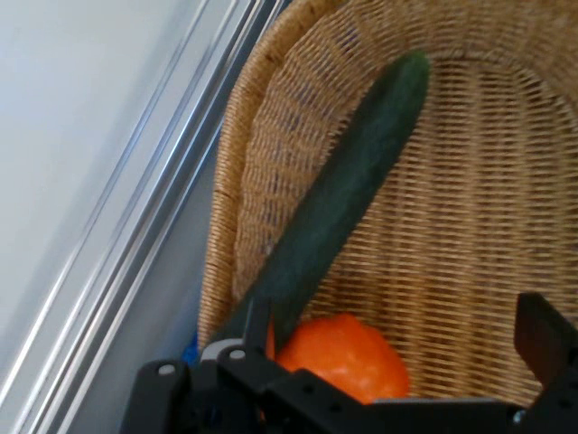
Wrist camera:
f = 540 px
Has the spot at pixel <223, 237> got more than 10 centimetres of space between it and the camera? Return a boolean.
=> true
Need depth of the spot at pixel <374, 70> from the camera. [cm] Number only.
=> 38.7
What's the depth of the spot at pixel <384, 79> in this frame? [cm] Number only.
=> 35.1
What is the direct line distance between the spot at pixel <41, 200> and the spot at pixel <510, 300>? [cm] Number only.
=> 38.7
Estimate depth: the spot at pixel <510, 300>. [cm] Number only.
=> 33.7
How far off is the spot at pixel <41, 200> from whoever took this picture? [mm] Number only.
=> 482
